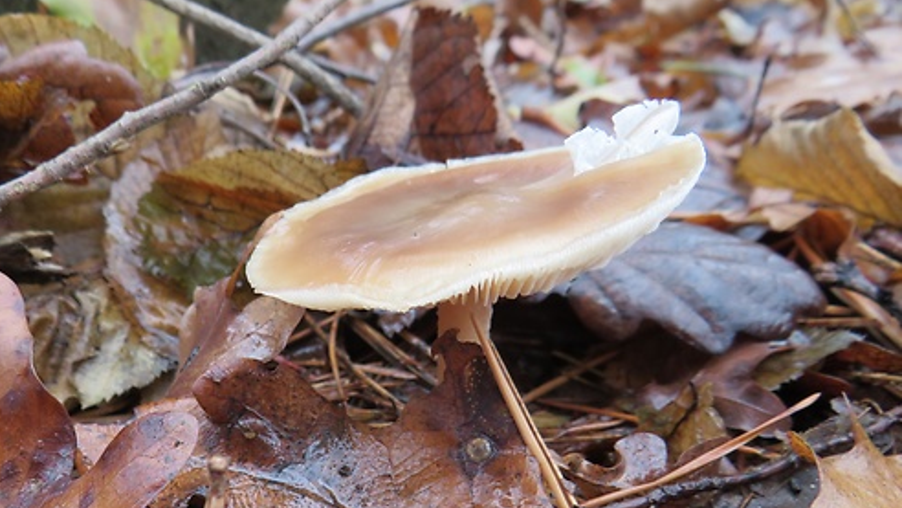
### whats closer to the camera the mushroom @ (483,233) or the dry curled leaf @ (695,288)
the mushroom

